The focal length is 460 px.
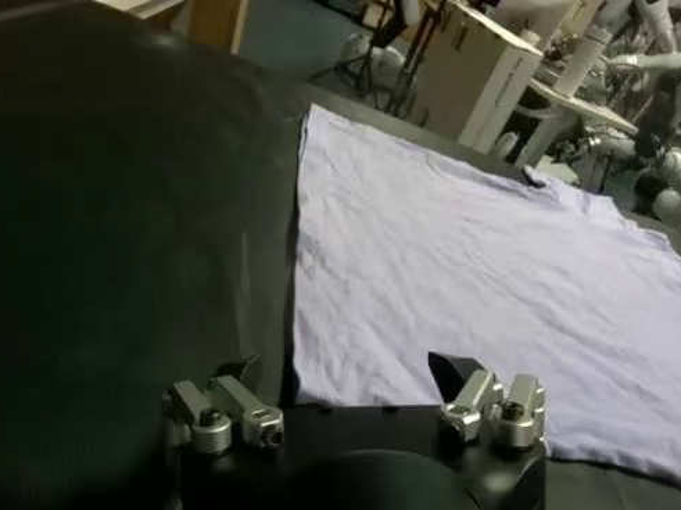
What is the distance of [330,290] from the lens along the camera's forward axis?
315 mm

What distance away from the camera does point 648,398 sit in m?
0.355

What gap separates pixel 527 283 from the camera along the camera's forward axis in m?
0.426

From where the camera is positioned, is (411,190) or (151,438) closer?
(151,438)

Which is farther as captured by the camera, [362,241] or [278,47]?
[278,47]

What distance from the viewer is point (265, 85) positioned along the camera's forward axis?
57.0 centimetres

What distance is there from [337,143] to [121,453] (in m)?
0.393

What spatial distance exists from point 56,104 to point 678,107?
239.7cm

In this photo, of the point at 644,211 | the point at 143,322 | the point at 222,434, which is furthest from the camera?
the point at 644,211

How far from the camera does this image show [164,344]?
0.766ft

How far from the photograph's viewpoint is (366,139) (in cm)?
55.0

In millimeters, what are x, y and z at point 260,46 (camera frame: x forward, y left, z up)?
(3569, 637, 1643)

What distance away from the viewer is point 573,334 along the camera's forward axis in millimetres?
386

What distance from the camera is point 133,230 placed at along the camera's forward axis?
0.288m

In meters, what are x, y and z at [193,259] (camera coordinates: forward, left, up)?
(0.289, 0.094, -0.003)

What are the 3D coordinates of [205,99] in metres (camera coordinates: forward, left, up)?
(0.477, 0.142, 0.164)

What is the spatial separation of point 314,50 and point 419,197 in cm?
401.8

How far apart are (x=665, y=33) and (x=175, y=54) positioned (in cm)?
285.3

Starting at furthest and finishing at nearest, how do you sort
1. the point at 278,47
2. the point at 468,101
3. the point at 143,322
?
1. the point at 278,47
2. the point at 468,101
3. the point at 143,322

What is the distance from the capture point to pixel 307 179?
0.424 m

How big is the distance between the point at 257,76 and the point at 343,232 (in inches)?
12.24

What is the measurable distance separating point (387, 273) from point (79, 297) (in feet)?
0.693
